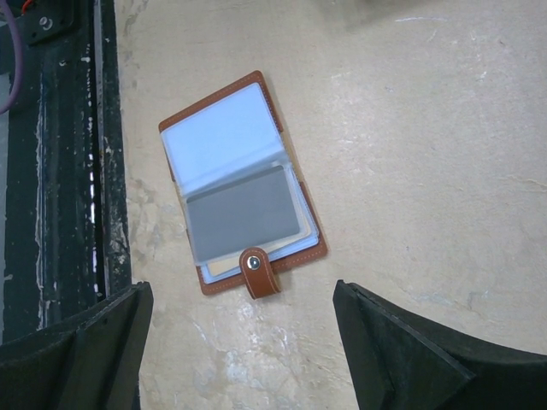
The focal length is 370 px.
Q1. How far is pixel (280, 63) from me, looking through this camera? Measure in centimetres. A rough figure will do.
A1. roughly 31 centimetres

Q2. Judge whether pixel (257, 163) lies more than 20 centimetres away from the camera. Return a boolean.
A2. true

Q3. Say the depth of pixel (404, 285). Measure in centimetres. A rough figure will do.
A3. roughly 25 centimetres

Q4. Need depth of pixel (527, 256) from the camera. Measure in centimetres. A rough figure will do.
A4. roughly 24 centimetres

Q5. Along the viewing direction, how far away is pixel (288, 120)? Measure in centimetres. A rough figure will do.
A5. roughly 30 centimetres

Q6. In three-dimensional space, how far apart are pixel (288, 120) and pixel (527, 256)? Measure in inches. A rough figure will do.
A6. roughly 7 inches

